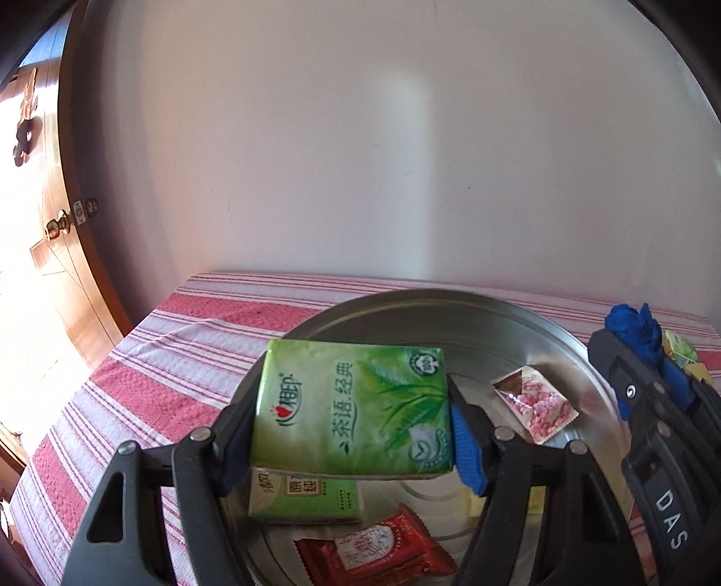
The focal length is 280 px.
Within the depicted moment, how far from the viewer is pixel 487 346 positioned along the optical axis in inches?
8.85

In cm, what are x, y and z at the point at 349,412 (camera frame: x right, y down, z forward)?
(-0.1, 3.5, 8.7)

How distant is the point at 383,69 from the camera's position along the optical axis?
234 mm

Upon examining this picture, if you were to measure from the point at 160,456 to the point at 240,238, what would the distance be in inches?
16.17

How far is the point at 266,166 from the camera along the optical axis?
33.9 cm

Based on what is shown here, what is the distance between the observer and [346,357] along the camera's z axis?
10.1 cm

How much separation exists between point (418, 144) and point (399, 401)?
300mm

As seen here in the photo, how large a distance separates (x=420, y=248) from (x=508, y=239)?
0.402 feet

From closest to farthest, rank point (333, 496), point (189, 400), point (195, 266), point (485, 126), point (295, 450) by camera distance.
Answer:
point (295, 450) < point (333, 496) < point (189, 400) < point (485, 126) < point (195, 266)

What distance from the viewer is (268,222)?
0.391 metres

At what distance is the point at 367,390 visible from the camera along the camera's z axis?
3.63 inches

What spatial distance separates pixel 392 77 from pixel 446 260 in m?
0.249

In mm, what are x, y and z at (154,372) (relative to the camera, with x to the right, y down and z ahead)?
(-225, 74, 248)

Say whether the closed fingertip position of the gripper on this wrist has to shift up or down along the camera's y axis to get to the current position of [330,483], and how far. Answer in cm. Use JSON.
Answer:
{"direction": "down", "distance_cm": 6.4}

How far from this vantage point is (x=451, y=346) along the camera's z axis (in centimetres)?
23.6

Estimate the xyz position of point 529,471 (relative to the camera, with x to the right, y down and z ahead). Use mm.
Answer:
(46, 44, 53)

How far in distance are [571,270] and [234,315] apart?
47.0cm

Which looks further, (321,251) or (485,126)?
(321,251)

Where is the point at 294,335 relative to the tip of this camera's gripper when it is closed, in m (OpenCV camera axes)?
(-0.043, -0.014, 0.067)

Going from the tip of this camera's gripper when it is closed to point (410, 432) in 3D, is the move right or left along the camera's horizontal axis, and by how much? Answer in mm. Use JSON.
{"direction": "right", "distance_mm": 19}

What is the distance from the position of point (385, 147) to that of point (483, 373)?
10.66 inches

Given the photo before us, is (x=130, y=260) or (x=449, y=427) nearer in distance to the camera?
(x=449, y=427)

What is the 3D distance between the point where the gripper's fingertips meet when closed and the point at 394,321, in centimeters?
11.6

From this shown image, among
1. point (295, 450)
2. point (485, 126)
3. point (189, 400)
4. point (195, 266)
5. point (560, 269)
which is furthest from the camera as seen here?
point (195, 266)

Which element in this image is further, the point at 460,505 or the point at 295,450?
the point at 460,505

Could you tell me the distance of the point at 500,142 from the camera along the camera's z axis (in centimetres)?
25.1

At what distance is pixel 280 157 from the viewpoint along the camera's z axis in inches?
12.93
